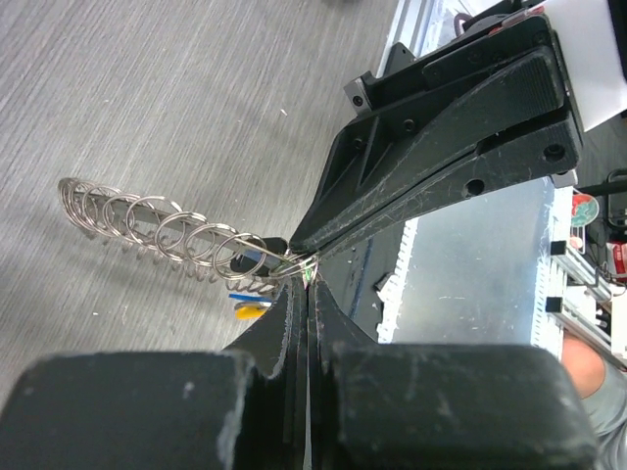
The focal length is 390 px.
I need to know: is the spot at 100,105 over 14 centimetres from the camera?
yep
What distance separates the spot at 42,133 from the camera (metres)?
The spot at 42,133 sits about 0.264 metres away.
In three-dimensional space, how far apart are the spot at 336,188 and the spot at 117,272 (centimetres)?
My estimate is 19.5 centimetres.
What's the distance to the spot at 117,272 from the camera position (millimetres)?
I'd estimate 283 millimetres.
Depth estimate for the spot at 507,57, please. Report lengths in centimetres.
Its depth is about 14.5 centimetres.
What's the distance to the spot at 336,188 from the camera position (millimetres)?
It's roughly 177 millimetres from the lens.
